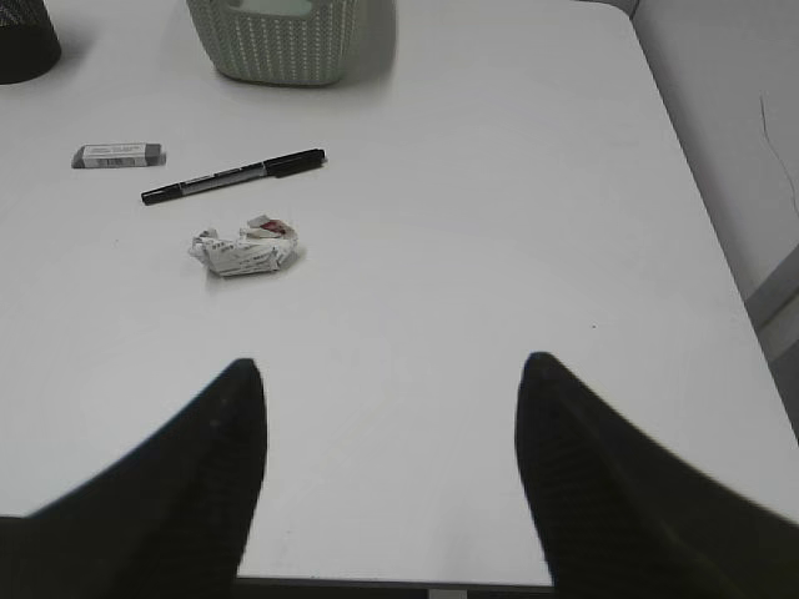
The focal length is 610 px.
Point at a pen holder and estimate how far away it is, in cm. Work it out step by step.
Pixel: (284, 43)
Opposite edges: (202, 43), (353, 43)
Size in the image = 353 - 202 = 151 px
Physical size ≈ 12.3 cm
Distance = focal length × physical size / size in the image = 610 × 12.3 / 151 = 49.7 cm
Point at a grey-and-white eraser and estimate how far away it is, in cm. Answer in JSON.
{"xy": [104, 155], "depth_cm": 45.6}
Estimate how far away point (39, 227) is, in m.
0.42
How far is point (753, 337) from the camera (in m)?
0.42
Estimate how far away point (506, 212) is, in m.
0.47
